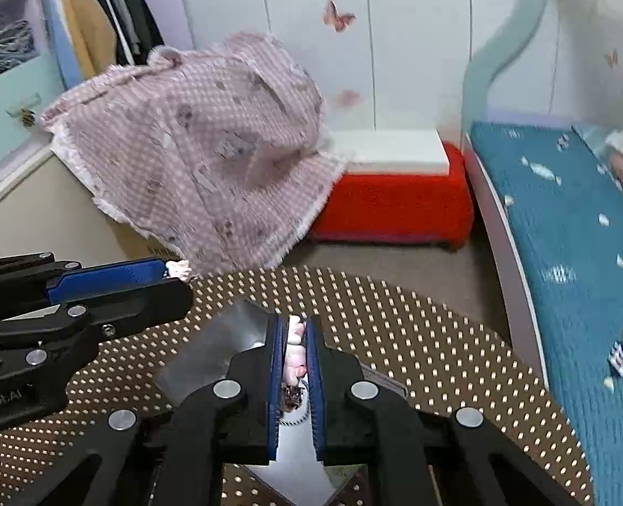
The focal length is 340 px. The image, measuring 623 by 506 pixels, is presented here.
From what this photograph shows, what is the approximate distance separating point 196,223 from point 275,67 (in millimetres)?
588

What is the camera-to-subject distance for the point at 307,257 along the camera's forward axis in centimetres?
138.9

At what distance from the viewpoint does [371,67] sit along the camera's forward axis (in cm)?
118.4

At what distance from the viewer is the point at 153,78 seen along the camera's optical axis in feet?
2.62

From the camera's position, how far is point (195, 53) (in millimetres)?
1011

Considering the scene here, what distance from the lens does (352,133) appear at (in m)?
1.35

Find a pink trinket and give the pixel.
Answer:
(295, 358)

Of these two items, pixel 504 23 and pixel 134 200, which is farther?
pixel 504 23

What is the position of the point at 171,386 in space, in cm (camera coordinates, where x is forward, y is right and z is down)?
(20.0, -9.2, 9.0)

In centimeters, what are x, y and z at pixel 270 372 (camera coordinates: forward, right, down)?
(8.8, -1.1, 3.3)

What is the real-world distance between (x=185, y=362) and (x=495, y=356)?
24.8cm

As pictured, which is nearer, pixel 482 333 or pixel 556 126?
pixel 482 333

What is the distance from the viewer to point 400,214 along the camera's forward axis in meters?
1.22

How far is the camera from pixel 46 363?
0.228ft

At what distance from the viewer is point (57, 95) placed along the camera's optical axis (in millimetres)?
780

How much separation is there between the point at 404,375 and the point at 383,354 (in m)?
0.03

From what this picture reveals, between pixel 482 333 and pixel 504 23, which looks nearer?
pixel 482 333

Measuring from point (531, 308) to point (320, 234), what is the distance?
0.87m
